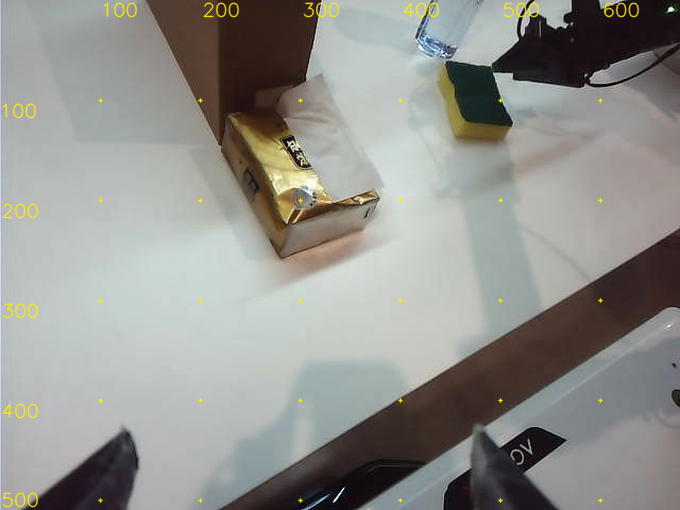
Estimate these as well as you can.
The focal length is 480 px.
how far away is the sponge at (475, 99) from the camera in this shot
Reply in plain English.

Around 61.0 cm.

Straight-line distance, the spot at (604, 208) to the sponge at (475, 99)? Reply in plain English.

That's roughly 21.5 cm.

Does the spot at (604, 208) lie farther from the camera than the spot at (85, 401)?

yes

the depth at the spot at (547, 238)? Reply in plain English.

Looks like 56.8 cm.

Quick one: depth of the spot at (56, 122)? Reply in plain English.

I'd say 46.9 cm.

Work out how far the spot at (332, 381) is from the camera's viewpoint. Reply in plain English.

41.9 cm.

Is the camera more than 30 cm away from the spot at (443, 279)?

yes

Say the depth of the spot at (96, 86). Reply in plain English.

Close to 50.1 cm.

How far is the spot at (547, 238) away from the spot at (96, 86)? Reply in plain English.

Estimated: 52.2 cm.

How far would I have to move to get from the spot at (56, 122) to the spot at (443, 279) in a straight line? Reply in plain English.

Just about 41.2 cm.

